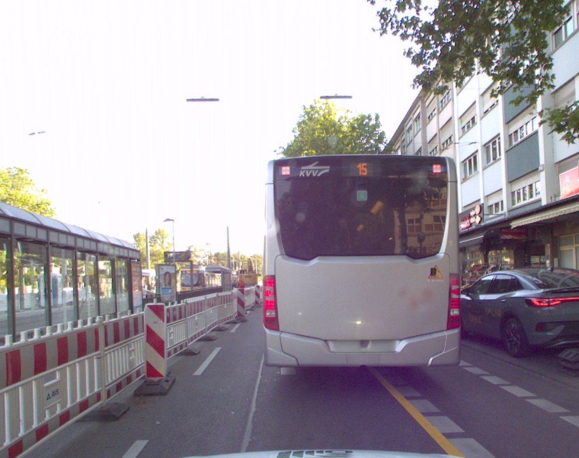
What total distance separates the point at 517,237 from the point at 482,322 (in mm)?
11595

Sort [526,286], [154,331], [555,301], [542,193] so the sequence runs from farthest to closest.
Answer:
[542,193], [526,286], [555,301], [154,331]

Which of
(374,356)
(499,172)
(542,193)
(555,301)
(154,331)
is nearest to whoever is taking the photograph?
(374,356)

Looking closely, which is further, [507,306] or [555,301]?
[507,306]

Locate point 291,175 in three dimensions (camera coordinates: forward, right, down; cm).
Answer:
(593, 5, -65)

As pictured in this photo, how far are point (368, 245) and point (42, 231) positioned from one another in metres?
7.07

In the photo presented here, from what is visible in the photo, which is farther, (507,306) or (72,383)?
(507,306)

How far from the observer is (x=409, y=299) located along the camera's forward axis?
5699 millimetres

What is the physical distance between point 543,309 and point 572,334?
1.88 ft

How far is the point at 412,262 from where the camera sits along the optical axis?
18.8 feet

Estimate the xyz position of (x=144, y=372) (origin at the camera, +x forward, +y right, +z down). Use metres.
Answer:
(6.26, -1.96, 1.92)

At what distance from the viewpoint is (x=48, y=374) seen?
4.14 metres

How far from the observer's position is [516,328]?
26.6 feet

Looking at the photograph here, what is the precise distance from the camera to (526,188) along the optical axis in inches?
822

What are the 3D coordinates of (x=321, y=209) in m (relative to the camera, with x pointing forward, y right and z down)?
(5.81, 0.42, -0.23)

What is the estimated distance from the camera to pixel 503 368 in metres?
7.33

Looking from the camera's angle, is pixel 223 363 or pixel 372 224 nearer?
pixel 372 224

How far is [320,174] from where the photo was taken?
586 cm

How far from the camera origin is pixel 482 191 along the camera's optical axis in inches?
1016

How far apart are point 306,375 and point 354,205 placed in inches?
85.0

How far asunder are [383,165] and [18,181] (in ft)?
234

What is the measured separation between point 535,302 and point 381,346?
363 centimetres

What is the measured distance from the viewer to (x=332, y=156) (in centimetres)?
605
